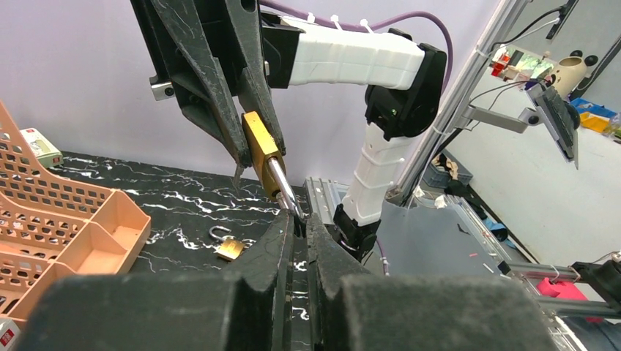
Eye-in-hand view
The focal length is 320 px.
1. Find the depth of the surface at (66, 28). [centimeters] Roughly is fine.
The surface at (66, 28) sits about 62 cm away.
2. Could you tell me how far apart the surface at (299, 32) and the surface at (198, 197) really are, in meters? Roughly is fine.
Close to 0.53 m.
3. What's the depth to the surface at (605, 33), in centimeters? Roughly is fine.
223 cm or so.
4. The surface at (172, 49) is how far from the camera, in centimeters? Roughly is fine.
The camera is 18 cm from the surface at (172, 49).
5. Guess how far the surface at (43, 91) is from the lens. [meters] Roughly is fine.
It's about 0.67 m away.
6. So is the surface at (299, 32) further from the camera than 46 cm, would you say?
No.
